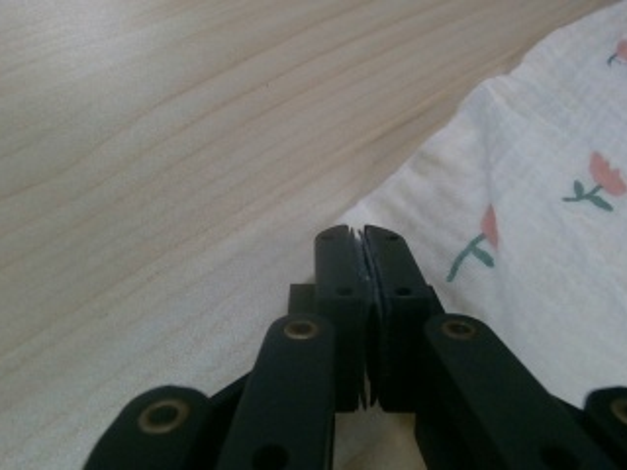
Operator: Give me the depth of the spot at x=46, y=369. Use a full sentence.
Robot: The estimated depth of the spot at x=46, y=369 from the camera is 9.2 centimeters.
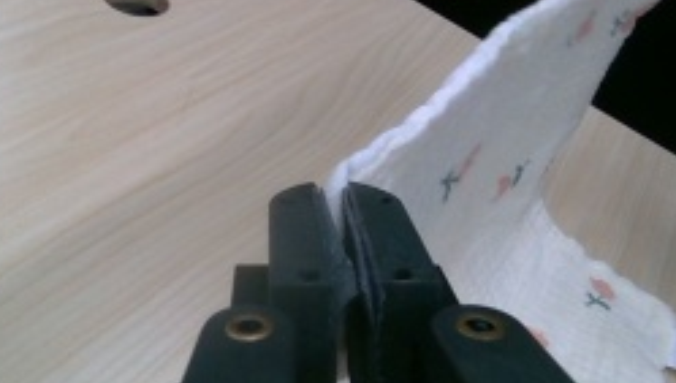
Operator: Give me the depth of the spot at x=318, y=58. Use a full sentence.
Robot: The estimated depth of the spot at x=318, y=58 from the camera is 45.3 centimeters.
